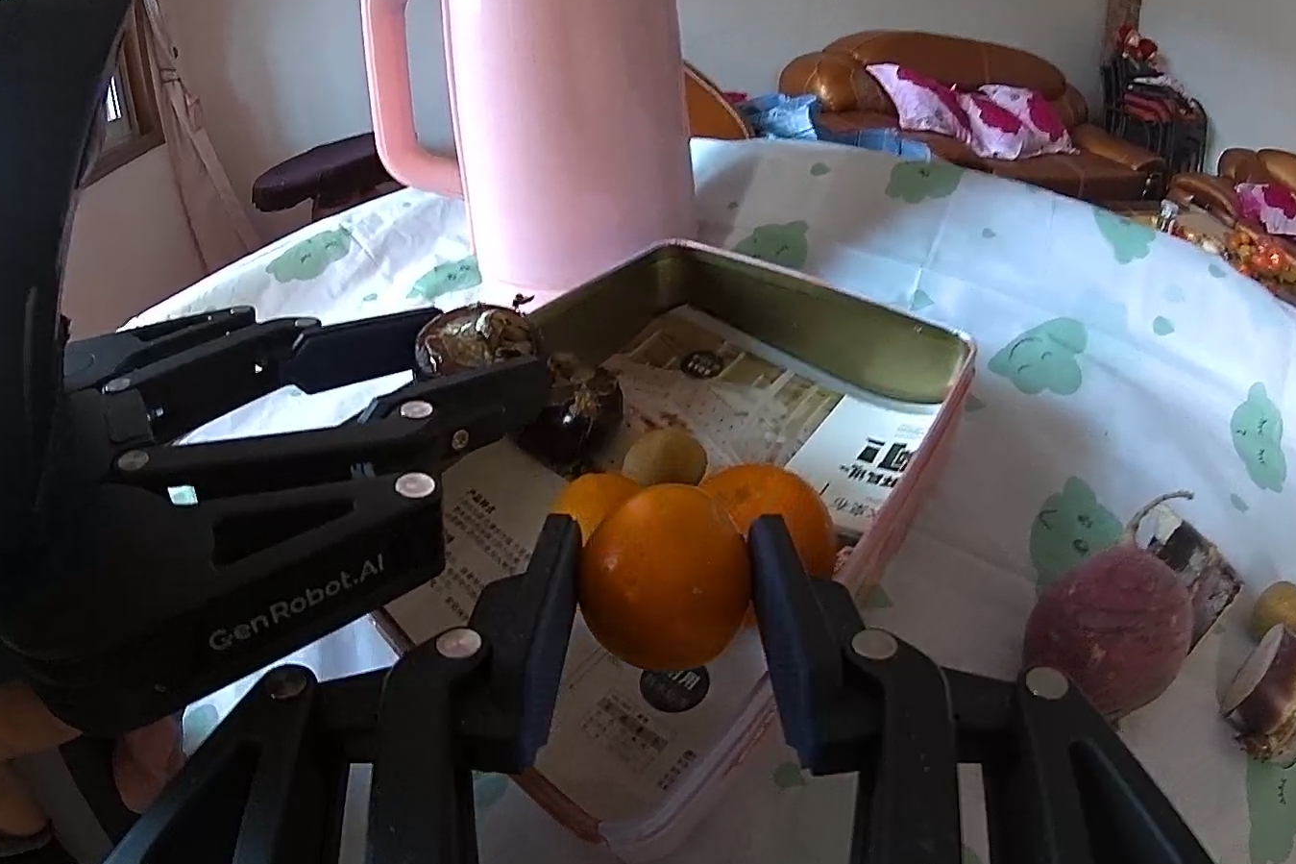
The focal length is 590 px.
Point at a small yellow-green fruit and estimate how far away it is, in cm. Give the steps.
Pixel: (666, 455)
Opposite edges: (624, 458), (706, 455)
Span in the image = sqrt((706 - 624)^2 + (458 - 455)^2) = 82 px
Physical span ≈ 2.7 cm
Distance from the camera = focal length * physical span / span in the image = 590 * 2.7 / 82 = 19.4 cm
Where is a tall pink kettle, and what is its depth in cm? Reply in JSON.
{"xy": [556, 93], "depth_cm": 26.3}
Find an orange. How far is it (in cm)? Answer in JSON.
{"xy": [663, 587], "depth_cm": 10.3}
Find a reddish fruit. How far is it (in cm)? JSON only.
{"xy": [1111, 622], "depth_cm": 10.2}
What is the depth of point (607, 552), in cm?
10.9
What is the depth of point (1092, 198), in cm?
208.3
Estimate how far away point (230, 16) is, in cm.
146.1
